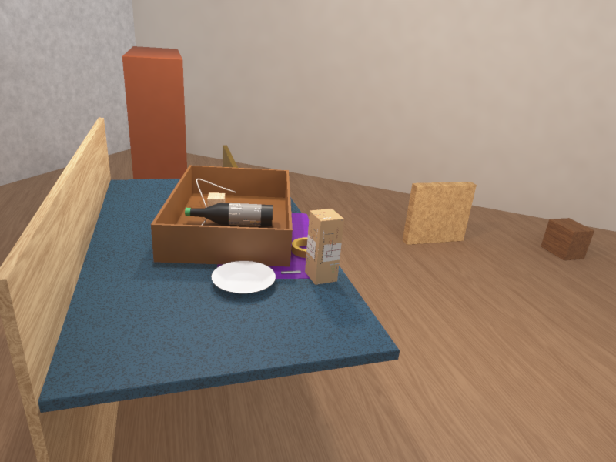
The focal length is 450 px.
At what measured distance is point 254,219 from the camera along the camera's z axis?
1.542m

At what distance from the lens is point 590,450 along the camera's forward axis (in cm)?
176.1

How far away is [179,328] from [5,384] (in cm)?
132.0

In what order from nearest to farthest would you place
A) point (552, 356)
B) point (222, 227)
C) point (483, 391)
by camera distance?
point (222, 227) → point (483, 391) → point (552, 356)

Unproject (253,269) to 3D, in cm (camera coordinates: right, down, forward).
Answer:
(-15.6, 11.2, 129.1)

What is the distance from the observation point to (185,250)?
1302 mm

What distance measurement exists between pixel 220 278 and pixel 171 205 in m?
0.381

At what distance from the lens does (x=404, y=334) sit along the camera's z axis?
236.0 centimetres

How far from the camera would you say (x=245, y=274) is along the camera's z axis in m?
1.276

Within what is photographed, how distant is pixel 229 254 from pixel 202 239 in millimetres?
87

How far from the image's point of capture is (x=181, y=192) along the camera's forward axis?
1.623 meters

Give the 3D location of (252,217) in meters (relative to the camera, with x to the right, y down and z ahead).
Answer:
(-0.192, -0.046, 1.540)

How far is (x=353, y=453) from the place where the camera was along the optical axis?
1671 mm

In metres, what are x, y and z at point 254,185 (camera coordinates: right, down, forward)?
(-0.221, -0.186, 1.850)

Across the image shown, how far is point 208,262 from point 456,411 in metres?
1.274

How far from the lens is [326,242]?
47.73 inches

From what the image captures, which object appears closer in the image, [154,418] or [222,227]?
[222,227]

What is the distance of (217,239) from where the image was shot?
1293mm

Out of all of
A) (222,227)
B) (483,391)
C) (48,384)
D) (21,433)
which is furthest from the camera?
(483,391)

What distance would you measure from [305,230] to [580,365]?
1653 mm

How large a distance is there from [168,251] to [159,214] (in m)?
0.119

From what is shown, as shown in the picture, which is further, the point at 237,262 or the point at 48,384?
the point at 237,262
